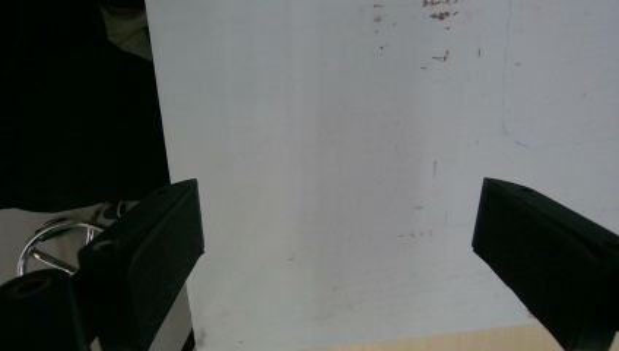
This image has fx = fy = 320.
The depth of the spot at column 251, row 218 minus the depth of the spot at column 172, row 272 comes out to 20.8 centimetres.
As far as I can tell, the spot at column 95, row 182 is 38.9 centimetres from the camera.
The spot at column 473, row 189 sits 30.1 centimetres from the camera.
The camera sees the spot at column 416, row 148 at a depth of 28.7 centimetres.
